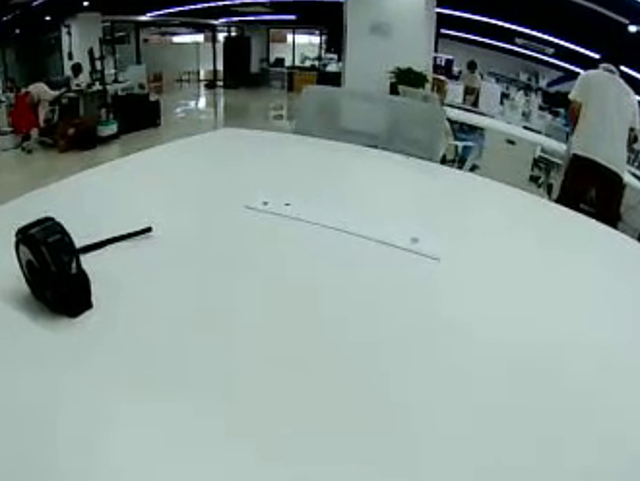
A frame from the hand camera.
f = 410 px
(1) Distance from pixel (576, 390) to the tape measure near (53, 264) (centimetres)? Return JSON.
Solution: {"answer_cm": 52.9}
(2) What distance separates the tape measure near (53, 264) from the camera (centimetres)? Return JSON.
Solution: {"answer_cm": 32.3}
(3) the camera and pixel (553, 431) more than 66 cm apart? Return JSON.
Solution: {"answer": false}
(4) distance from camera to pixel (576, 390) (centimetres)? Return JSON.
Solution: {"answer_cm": 33.7}
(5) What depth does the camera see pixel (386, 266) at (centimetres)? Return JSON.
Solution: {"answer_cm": 50.5}
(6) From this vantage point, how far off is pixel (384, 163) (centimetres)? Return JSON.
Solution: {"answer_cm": 101.4}
